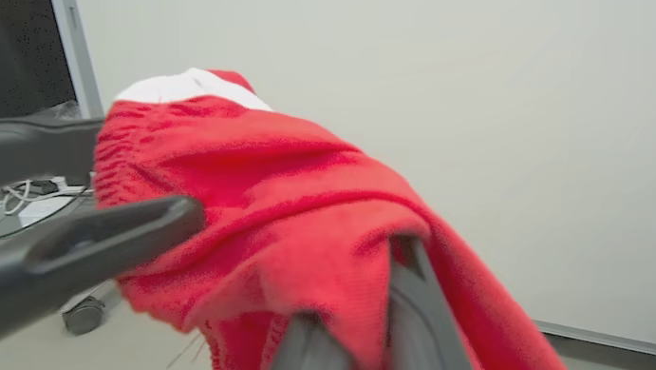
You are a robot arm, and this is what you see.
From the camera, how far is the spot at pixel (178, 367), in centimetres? It's roughly 75.9 centimetres from the lens.
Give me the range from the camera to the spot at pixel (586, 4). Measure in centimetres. Depth: 48.3 centimetres.
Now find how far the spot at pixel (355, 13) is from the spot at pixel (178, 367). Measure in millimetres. It's about 598 millimetres.
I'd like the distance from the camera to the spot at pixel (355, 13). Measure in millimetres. Roughly 593 millimetres from the viewpoint.
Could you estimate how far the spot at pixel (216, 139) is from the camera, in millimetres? Looks like 103 millimetres.
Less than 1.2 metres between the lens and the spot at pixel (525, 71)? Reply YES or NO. YES
